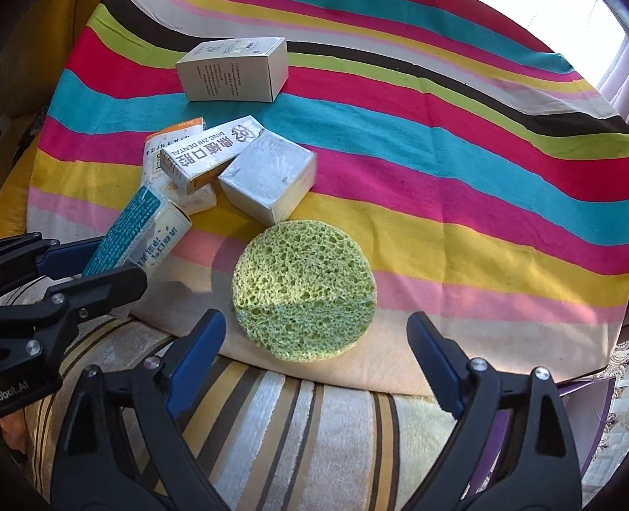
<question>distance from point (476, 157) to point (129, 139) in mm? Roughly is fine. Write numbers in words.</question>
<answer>three hundred forty-nine millimetres</answer>
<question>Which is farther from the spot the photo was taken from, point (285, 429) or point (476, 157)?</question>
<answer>point (476, 157)</answer>
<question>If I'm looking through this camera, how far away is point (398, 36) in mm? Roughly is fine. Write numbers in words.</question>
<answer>two hundred eighty-eight millimetres</answer>
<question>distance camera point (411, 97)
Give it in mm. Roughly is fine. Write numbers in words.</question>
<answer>two hundred fourteen millimetres</answer>
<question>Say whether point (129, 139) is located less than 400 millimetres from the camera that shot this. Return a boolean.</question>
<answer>true</answer>
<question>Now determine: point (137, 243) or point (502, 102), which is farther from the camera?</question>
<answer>point (502, 102)</answer>
